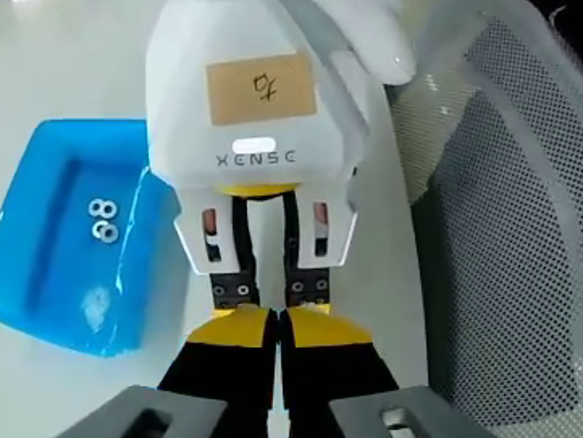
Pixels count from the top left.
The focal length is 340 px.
**Question:** Need depth of the point at (36,236) from the camera. Answer in cm. Just the number.
**Answer:** 22.4

**Question:** Give the 3D distance separating the point at (126,165) and the point at (36,236). Answer in cm. Just the number.
**Answer:** 10.2

**Question:** In this image, which is closer: the point at (264,272) or the point at (142,7)?
**Answer:** point at (264,272)

**Question:** Estimate the camera's range to the point at (561,63). Answer in cm. Just the number.
**Answer:** 17.7

**Question:** Depth reading at the point at (490,204), in cm? Just the number.
**Answer:** 23.6

